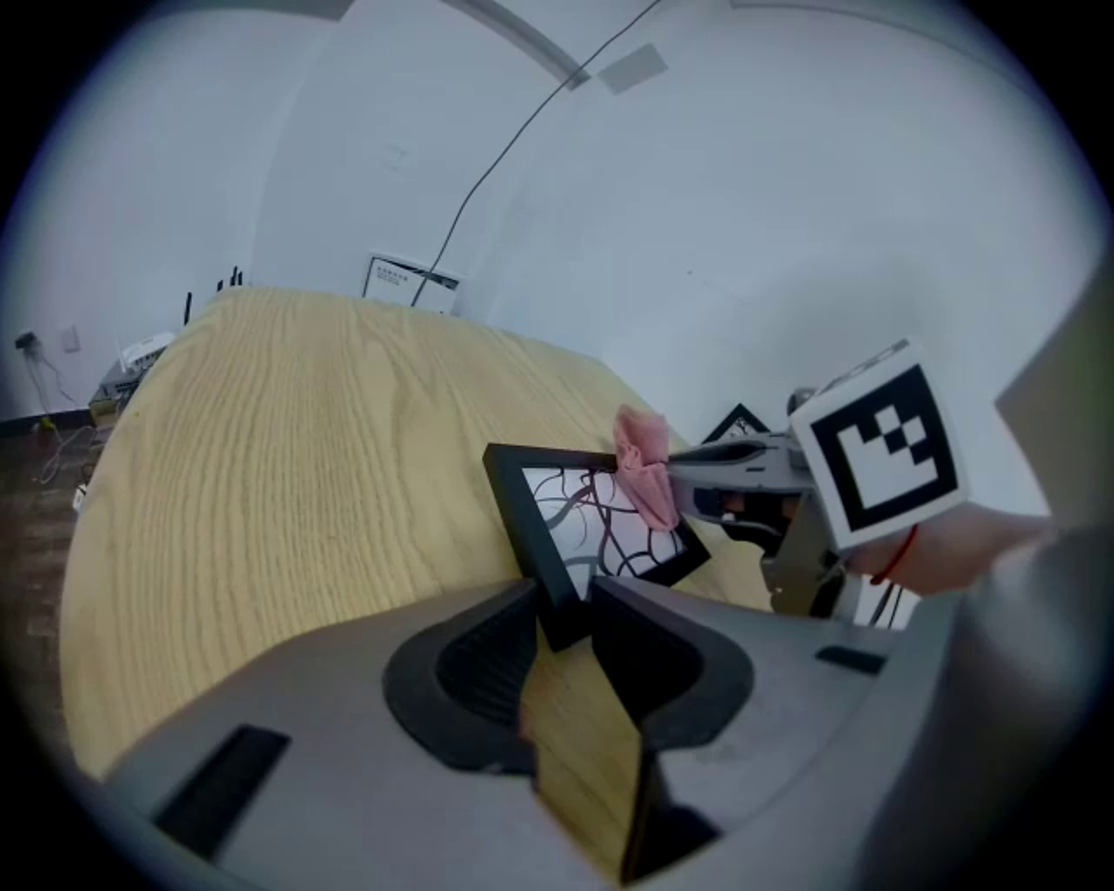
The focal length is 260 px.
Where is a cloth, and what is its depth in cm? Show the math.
Location: (648, 470)
Edges: (636, 410), (651, 527)
Size in pixels = sqrt((651 - 636)^2 + (527 - 410)^2) = 118 px
Actual size: about 8.9 cm
Depth = focal length * actual size / size in pixels = 260 * 8.9 / 118 = 19.6 cm
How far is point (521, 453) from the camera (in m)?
0.164
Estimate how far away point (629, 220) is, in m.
0.467
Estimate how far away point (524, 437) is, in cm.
20.2
